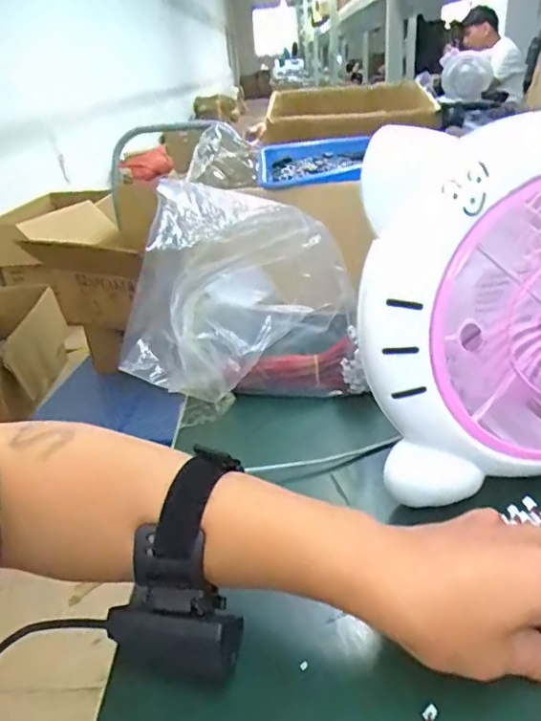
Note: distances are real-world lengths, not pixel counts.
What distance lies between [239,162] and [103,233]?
2.386 feet

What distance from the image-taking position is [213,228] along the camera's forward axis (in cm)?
43.2

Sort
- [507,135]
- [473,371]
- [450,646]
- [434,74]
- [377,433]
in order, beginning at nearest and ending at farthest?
1. [450,646]
2. [507,135]
3. [473,371]
4. [377,433]
5. [434,74]

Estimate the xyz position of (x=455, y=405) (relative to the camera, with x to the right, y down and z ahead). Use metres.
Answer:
(0.119, 0.029, 0.358)

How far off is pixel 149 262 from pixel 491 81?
92.10 inches

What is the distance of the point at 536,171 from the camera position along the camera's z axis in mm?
319

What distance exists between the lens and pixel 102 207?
65.22 inches

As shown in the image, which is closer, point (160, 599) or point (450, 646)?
point (450, 646)

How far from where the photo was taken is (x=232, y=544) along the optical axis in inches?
10.62

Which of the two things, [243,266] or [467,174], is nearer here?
[467,174]

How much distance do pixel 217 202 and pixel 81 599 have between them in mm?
993

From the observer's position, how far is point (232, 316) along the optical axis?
54.5 cm

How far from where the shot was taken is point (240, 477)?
298mm

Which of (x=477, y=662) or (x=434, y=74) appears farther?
(x=434, y=74)

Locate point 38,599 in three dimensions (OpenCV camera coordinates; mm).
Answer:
(-478, 492, 1146)

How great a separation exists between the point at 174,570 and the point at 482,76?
8.301ft

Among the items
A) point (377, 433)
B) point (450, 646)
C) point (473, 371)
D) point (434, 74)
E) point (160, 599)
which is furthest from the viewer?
point (434, 74)

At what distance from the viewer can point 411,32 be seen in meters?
2.352

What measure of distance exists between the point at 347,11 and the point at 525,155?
232.3 centimetres

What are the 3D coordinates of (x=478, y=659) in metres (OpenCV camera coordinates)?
(0.095, 0.137, 0.254)

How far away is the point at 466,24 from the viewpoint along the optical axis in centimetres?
242.2

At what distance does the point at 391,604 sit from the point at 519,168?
0.810 feet

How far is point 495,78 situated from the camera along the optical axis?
2.254m
